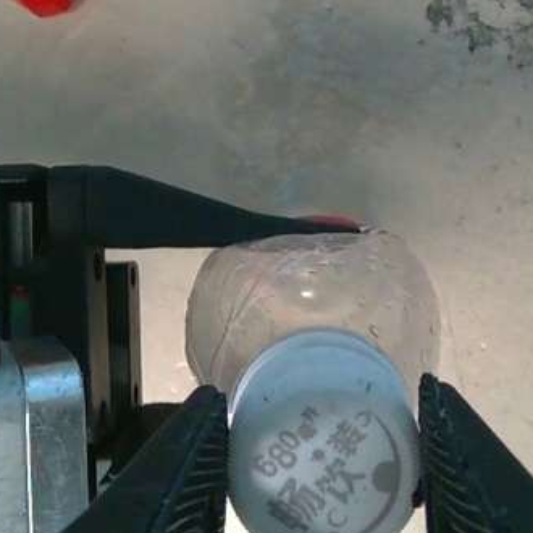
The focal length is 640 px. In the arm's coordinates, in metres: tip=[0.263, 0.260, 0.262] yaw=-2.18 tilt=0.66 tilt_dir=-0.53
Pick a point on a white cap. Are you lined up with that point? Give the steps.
White cap: at (325, 449)
Going straight down, the gripper lands at: (323, 418)
Offset right in the picture ≈ 0.000 m
Offset up in the picture ≈ -0.004 m
Picture right, in the arm's axes = (cos(yaw), sin(yaw)) = (cos(-2.18), sin(-2.18)) = (-0.572, -0.820)
Picture up, in the arm's axes = (-sin(yaw), cos(yaw)) = (0.820, -0.572)
Move = offset right · picture right + offset up · picture up = 0.000 · (-0.572, -0.820) + (-0.004) · (0.820, -0.572) = (-0.003, 0.002) m
New position = tip + move = (0.263, 0.260) + (-0.003, 0.002) = (0.260, 0.262) m
Length of the move = √((-0.003)² + 0.002²) = 0.004 m
Lined up (within 0.02 m)? 0.004 < 0.02, so yes
